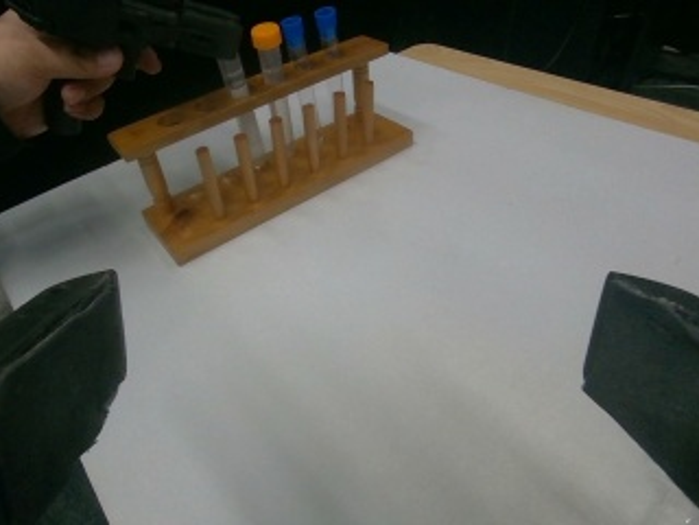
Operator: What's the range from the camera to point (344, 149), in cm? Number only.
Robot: 40.6
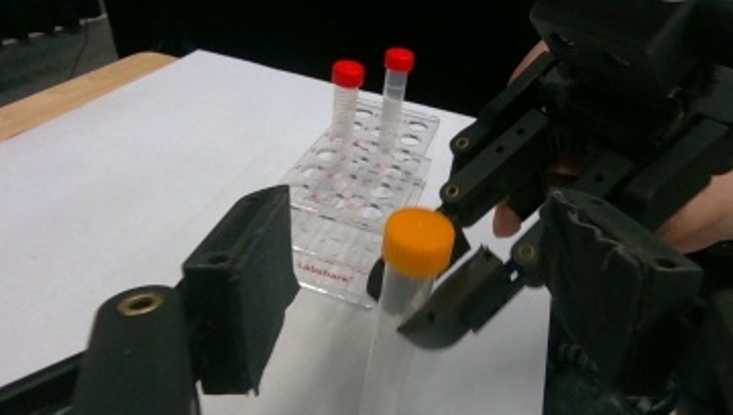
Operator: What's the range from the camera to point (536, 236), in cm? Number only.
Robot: 13.9
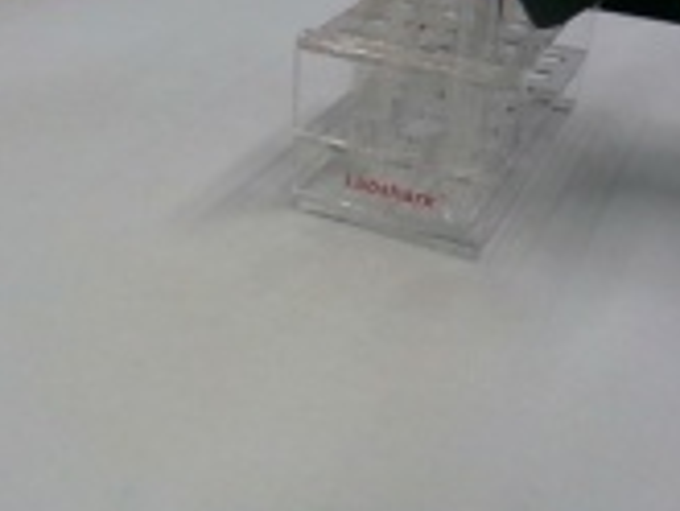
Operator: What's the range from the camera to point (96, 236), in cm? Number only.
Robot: 33.9
